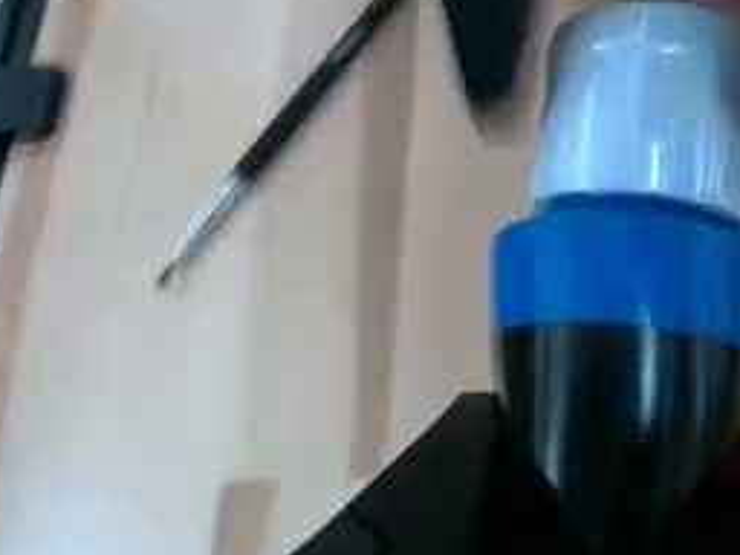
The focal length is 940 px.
Please report the distance between the lens and point 680,125.
0.090 m.
i need the depth for point 458,7
0.098 m.
Can you tell if point 111,93 is more than 0.17 m away from the camera? Answer yes or no.
Yes.
How far away does point 625,437 sit from the point where this was shot?
0.082 m.
Find the real distance, not the image one, between point 111,93 and point 625,437.
0.257 m.
Depth ordering question: point 663,215 in front of point 406,368 relative to the camera? Answer yes or no.
Yes.
depth of point 244,108
0.279 m.
